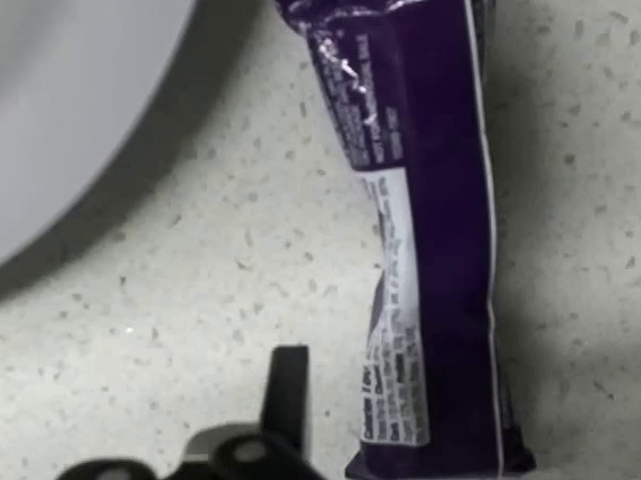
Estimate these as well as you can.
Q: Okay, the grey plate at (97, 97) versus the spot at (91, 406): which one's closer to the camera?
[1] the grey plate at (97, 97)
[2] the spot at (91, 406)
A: [1] the grey plate at (97, 97)
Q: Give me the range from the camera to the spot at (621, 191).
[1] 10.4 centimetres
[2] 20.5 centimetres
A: [2] 20.5 centimetres
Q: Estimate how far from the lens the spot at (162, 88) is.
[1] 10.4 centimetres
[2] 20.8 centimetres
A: [2] 20.8 centimetres
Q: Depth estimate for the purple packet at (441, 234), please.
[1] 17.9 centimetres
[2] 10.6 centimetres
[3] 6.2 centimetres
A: [1] 17.9 centimetres
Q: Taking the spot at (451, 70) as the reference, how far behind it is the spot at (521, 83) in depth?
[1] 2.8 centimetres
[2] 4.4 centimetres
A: [1] 2.8 centimetres
